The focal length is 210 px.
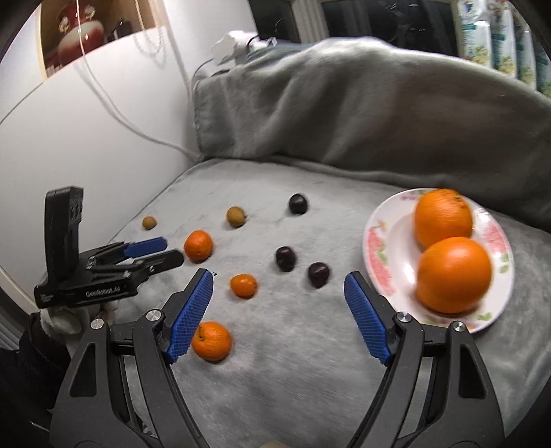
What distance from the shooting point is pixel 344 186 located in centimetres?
30.4

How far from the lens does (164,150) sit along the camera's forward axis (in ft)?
1.408

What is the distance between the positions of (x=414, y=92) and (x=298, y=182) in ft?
0.736

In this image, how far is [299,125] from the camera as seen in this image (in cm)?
31.6

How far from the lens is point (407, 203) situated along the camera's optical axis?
0.217 meters

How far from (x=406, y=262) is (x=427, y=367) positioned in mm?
108

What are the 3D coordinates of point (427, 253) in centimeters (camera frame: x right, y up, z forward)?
(12.3, -2.9, 14.0)

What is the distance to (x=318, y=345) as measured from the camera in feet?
0.502

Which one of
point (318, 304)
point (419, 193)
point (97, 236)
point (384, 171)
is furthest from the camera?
point (97, 236)

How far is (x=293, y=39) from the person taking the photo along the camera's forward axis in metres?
0.748

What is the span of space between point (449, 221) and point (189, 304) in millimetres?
210

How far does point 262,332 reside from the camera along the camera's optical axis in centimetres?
17.4

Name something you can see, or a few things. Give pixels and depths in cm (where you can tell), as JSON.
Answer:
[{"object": "thin white cable", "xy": [114, 107]}, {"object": "bulky backrest", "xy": [362, 114], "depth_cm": 24.9}]

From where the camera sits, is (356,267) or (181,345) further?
(356,267)

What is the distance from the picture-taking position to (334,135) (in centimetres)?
30.7

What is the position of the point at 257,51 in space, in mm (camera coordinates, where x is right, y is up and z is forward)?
(-32, 274, 271)

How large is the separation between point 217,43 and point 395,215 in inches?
17.78

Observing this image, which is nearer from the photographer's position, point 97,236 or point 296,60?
point 296,60
